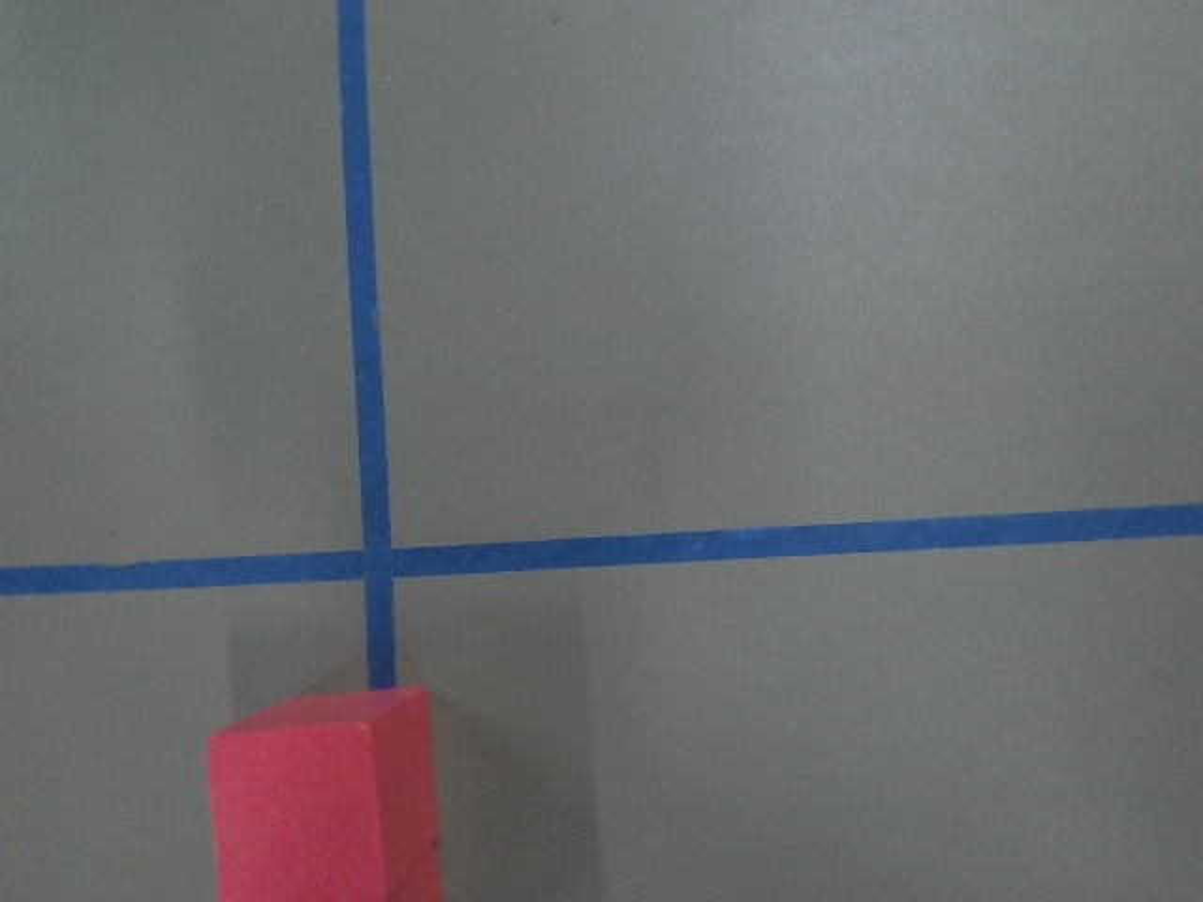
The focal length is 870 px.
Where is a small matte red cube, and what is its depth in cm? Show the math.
Location: (324, 778)
Opposite edges: (213, 810), (434, 793)
Apparent size = sqrt((434 - 213)^2 + (810 - 793)^2) = 222 px
Real size: about 6.7 cm
Depth = focal length * real size / apparent size = 870 * 6.7 / 222 = 26.3 cm
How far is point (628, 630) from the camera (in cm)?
28.9
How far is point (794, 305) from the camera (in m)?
0.291
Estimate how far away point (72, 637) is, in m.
0.309
